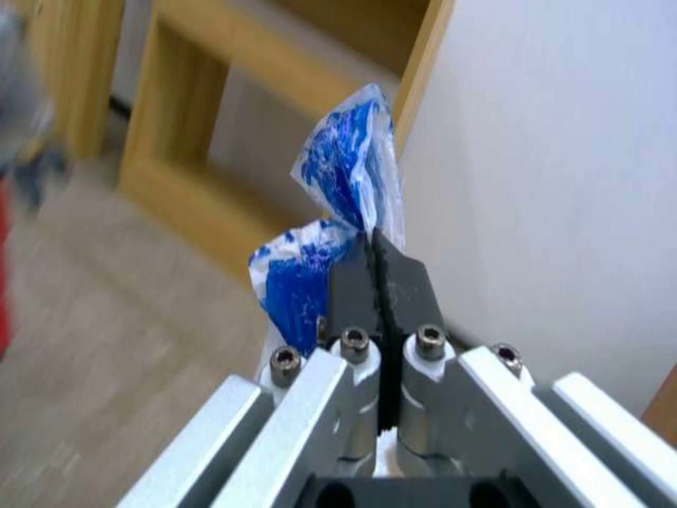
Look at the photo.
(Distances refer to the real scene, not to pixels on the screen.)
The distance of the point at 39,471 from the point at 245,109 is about one hundred five centimetres.
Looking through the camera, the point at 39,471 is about thirty-seven centimetres away.
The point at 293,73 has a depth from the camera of eighty-two centimetres.
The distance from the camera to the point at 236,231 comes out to eighty-seven centimetres.
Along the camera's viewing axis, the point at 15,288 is fifty-three centimetres out.
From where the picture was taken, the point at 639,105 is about one hundred one centimetres away.
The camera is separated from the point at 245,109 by one hundred twenty-five centimetres.
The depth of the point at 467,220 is one hundred twenty centimetres.
